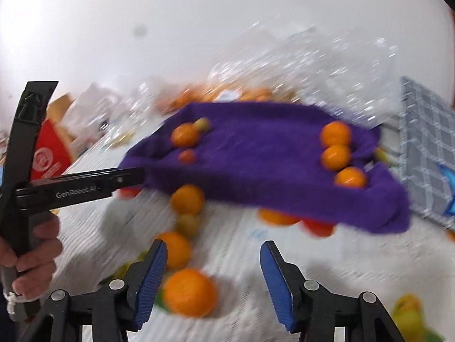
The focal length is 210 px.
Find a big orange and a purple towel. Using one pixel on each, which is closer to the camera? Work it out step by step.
Big orange: at (187, 200), depth ≈ 21.2 cm
Purple towel: at (260, 152), depth ≈ 28.2 cm
Depths: 21.2 < 28.2
Closer to the camera: big orange
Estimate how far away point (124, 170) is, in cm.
19.8
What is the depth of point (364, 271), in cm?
13.5
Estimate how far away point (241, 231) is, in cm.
20.0
